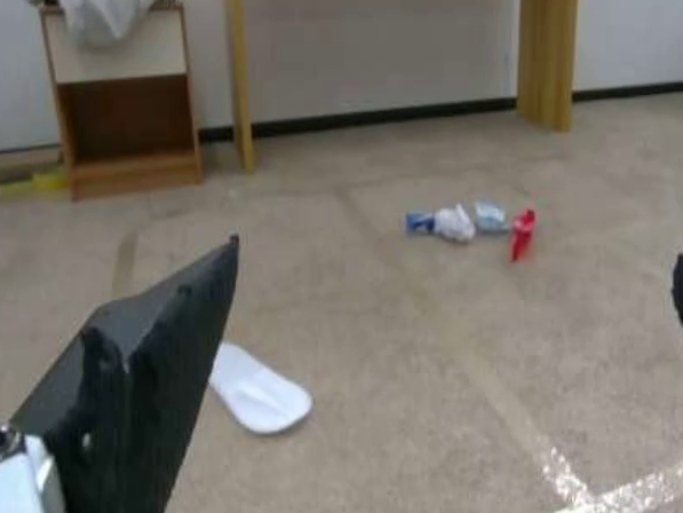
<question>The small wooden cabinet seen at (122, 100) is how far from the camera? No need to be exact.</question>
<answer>around 203 cm</answer>
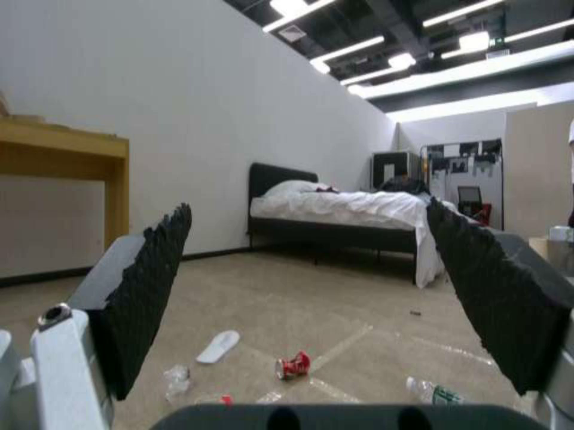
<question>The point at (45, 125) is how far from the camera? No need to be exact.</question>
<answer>around 169 cm</answer>
